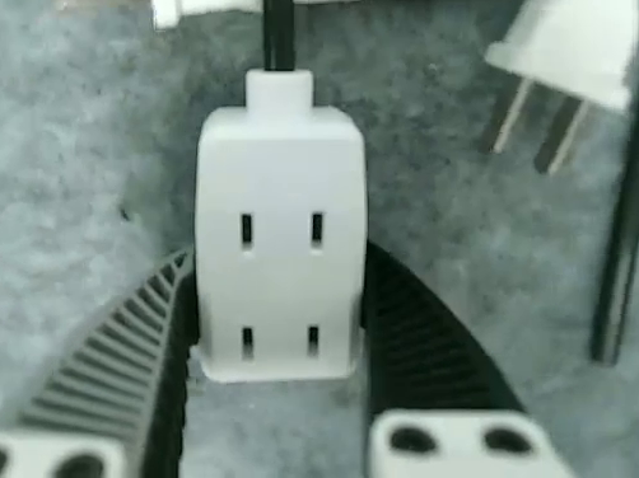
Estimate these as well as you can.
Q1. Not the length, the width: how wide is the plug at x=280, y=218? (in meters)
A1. 0.029

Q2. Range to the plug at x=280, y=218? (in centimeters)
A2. 9.9

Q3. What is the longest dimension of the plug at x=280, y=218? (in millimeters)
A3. 57

